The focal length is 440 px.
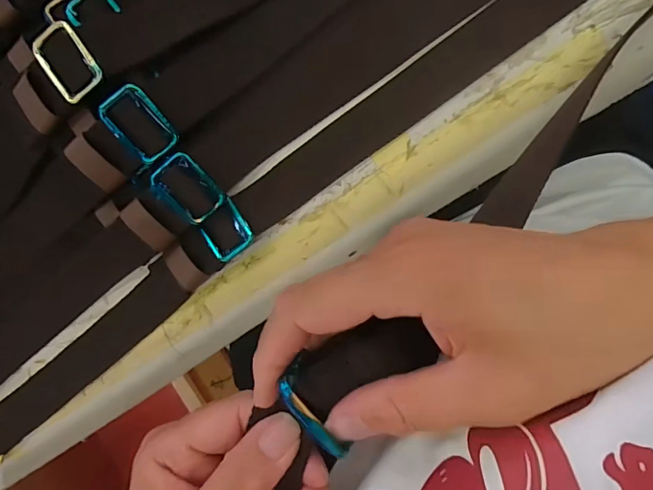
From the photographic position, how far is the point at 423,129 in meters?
0.293

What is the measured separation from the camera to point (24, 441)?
36.2 cm

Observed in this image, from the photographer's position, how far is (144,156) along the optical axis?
27.7 centimetres

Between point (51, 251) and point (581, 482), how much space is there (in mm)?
352

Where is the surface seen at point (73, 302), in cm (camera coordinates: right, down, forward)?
(-19.9, 4.6, 34.4)

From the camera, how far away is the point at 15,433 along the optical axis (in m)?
0.361

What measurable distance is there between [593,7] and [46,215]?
39.3 centimetres

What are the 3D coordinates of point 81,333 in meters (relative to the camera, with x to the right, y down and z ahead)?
(-0.196, 0.070, 0.349)

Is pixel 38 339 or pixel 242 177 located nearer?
pixel 242 177

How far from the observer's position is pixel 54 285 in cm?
33.8

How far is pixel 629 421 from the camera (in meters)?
0.141

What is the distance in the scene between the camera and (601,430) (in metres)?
0.145

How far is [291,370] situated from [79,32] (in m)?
0.241

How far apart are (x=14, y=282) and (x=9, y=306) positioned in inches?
0.89

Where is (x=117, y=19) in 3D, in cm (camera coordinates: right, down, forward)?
(-13.2, -14.3, 27.6)

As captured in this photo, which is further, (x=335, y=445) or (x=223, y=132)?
(x=223, y=132)

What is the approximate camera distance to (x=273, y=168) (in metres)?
0.311

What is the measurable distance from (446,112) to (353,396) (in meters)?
0.199

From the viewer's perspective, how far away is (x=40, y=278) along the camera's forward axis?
0.334m

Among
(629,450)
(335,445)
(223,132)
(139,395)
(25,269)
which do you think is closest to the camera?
(629,450)

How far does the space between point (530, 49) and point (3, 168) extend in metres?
0.385

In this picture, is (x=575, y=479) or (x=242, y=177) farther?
(x=242, y=177)

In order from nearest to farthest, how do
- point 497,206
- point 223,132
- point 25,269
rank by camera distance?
1. point 497,206
2. point 223,132
3. point 25,269
